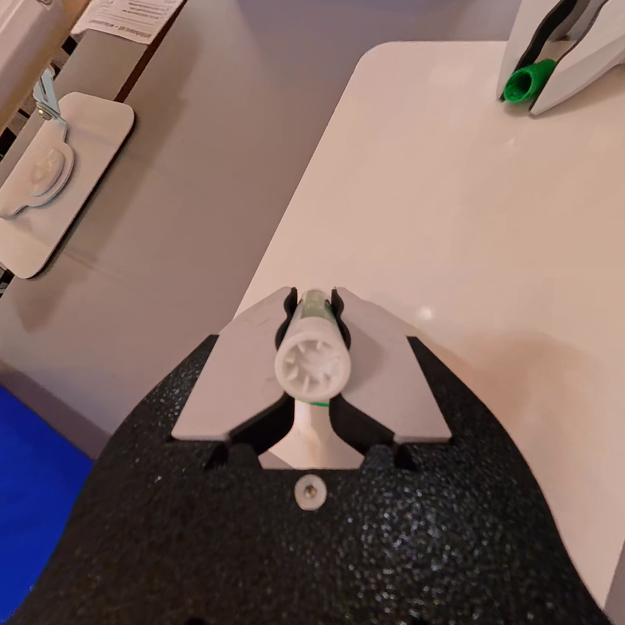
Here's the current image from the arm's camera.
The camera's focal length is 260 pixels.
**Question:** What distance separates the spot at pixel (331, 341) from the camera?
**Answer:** 0.062 meters

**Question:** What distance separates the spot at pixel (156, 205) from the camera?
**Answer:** 0.254 meters

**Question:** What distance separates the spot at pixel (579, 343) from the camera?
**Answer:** 0.135 meters

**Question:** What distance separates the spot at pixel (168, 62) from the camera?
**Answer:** 0.305 meters

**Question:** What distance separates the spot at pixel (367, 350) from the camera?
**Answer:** 0.088 meters

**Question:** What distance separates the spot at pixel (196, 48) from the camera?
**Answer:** 0.294 meters

